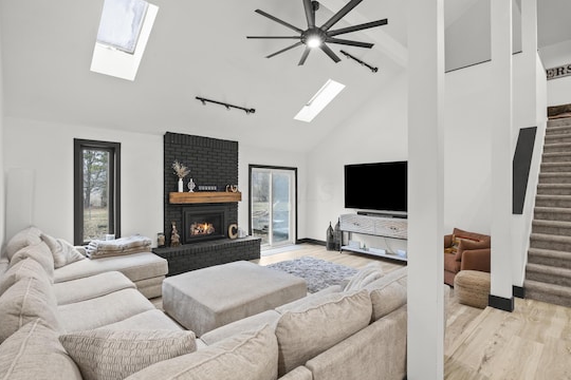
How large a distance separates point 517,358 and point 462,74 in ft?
15.0

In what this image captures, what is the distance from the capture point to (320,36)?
2945 millimetres

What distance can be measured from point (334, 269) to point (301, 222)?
94.3 inches

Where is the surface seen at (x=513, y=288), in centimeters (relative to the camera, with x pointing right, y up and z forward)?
(253, -110, 345)

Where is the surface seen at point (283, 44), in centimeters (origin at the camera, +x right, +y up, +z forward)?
(-4, 206, 416)

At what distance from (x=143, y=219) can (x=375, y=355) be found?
4118 mm

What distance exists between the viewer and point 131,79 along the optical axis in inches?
145

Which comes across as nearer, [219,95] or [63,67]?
[63,67]

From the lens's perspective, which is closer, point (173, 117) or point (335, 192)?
point (173, 117)

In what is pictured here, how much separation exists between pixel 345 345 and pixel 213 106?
4.19 meters

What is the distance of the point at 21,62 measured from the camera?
300 centimetres

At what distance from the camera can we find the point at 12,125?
11.3 feet

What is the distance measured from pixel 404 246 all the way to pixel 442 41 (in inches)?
186

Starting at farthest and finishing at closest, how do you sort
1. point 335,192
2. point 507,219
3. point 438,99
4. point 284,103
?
point 335,192 → point 284,103 → point 507,219 → point 438,99

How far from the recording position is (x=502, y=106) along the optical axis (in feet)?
10.1

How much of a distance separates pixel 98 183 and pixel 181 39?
2433mm

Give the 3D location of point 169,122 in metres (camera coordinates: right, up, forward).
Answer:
(-1.88, 1.08, 4.60)

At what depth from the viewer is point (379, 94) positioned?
6.12 m

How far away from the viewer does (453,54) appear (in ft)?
17.7

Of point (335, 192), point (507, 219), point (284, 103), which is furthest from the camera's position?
point (335, 192)

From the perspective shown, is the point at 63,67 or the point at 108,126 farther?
the point at 108,126

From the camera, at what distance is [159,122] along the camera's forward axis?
4.50m

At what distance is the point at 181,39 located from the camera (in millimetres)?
3470
